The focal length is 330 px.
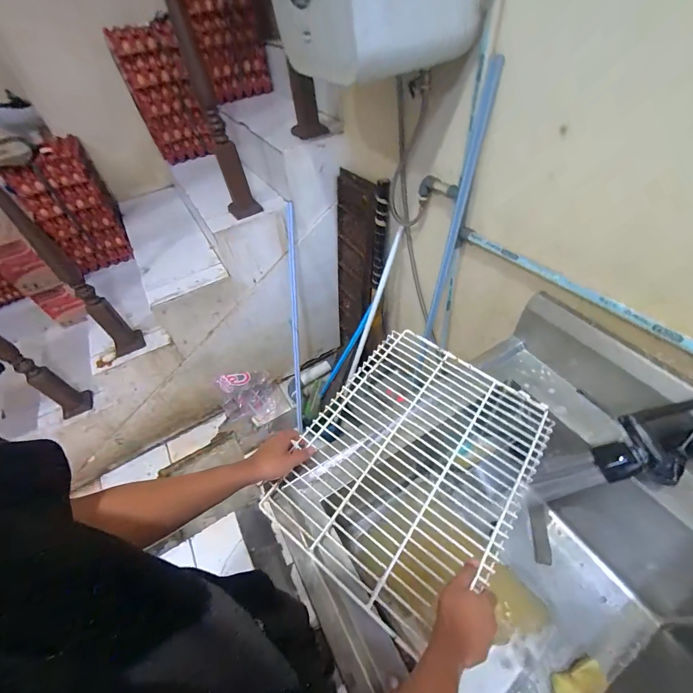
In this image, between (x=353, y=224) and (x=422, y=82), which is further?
(x=353, y=224)

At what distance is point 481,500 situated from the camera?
574 millimetres

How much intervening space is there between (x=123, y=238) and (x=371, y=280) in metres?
1.122

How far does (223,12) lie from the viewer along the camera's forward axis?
1.172 m

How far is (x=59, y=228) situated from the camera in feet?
4.408

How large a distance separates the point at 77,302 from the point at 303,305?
3.122 ft

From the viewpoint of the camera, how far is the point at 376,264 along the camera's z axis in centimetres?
114.6

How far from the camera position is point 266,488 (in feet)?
1.906

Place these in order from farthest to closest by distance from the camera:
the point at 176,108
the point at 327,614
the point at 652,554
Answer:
the point at 176,108 → the point at 652,554 → the point at 327,614

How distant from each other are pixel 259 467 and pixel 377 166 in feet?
3.504

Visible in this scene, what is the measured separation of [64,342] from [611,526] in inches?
86.08

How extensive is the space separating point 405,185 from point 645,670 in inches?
44.88

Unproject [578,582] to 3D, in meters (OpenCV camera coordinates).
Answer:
(0.511, 0.519, 0.718)

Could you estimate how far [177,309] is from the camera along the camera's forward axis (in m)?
1.154

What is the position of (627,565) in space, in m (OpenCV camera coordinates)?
(0.591, 0.462, 0.686)

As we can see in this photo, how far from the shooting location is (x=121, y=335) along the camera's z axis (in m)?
1.158

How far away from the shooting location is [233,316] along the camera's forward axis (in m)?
1.330

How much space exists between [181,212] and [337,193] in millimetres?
763

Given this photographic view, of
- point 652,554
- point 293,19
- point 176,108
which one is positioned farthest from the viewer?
point 176,108

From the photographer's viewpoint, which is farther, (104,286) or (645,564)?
(104,286)

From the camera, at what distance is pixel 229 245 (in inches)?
44.24

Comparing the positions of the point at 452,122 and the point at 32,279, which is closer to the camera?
the point at 452,122

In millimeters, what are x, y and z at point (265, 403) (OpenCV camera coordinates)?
(-379, 269, 1527)
